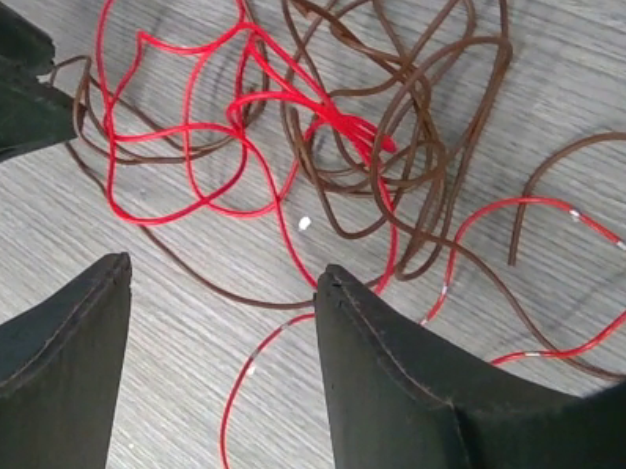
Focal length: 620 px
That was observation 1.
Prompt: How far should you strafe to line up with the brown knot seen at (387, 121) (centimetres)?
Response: 4.7 centimeters to the right

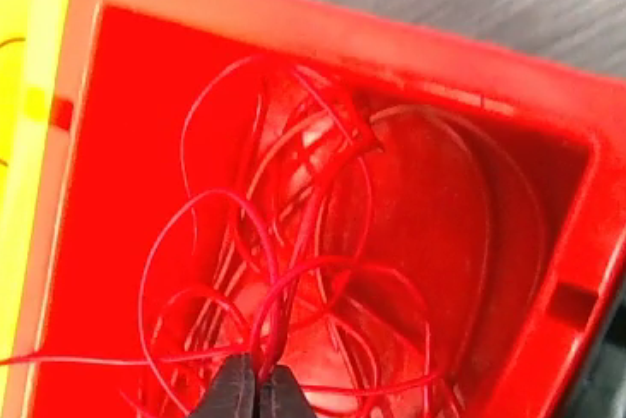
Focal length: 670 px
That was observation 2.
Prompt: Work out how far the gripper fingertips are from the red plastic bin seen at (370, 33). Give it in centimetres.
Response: 7.5 centimeters

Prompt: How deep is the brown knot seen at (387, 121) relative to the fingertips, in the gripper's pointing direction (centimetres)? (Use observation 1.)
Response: 4.6 centimeters

